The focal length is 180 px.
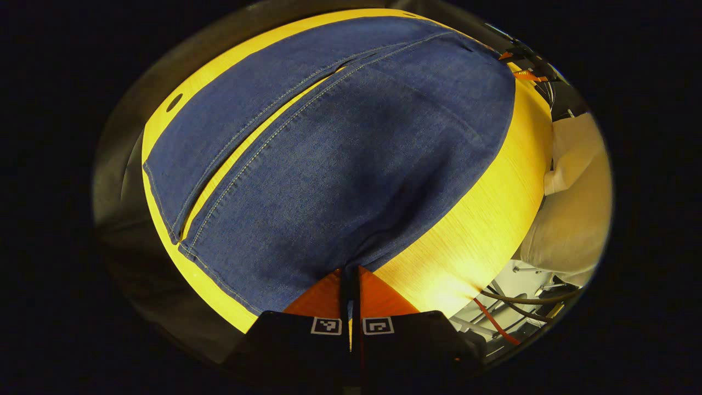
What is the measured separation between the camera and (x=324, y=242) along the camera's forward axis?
14.7 centimetres

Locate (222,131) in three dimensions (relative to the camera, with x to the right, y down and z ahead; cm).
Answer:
(-15.9, -9.8, 15.8)

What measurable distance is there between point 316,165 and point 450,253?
16.0 cm

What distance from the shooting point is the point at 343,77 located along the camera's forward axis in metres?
0.154

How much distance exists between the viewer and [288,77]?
0.158 m

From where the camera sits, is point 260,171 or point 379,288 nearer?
point 379,288

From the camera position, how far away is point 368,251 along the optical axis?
0.146 meters

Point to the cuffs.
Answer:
[175, 230]

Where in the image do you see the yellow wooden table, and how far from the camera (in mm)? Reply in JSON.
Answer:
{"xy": [482, 219], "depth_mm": 146}

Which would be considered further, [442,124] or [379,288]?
[442,124]

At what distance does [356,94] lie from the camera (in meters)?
0.153

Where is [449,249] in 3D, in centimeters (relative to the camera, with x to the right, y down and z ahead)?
(9.6, 5.4, 14.7)

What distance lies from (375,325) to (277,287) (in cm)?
12.3

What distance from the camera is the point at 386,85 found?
0.152 m

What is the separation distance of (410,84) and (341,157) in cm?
13.3

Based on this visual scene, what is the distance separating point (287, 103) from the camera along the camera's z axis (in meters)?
0.160

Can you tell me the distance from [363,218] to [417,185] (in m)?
0.059

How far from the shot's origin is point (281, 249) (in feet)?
0.482
